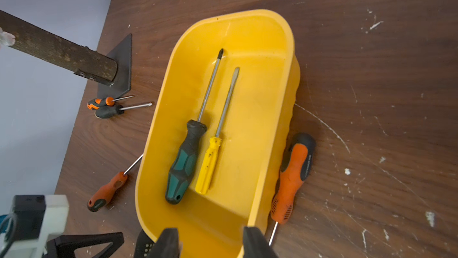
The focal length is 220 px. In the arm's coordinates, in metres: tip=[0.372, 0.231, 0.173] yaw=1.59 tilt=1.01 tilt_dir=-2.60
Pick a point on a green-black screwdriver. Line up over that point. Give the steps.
Green-black screwdriver: pixel (185, 163)
Spot straight below the gripper: (303, 222)
Error right in the picture ≈ -0.129 m
Error up in the picture ≈ 0.061 m
Picture right, in the arm's axes = (cos(yaw), sin(yaw)) = (cos(1.59), sin(1.59)) = (-0.019, 1.000)
Picture up, in the arm's axes = (-sin(yaw), cos(yaw)) = (-1.000, -0.019)
Move = error right × picture right + error up × picture up = -0.129 × (-0.019, 1.000) + 0.061 × (-1.000, -0.019) = (-0.059, -0.130) m
Goal = tip + move = (0.372, 0.231) + (-0.059, -0.130) = (0.313, 0.101) m
Length of the move = √((-0.059)² + (-0.130)²) = 0.143 m
Lined up before the move (within 0.02 m)? 0.143 ≥ 0.02, so no
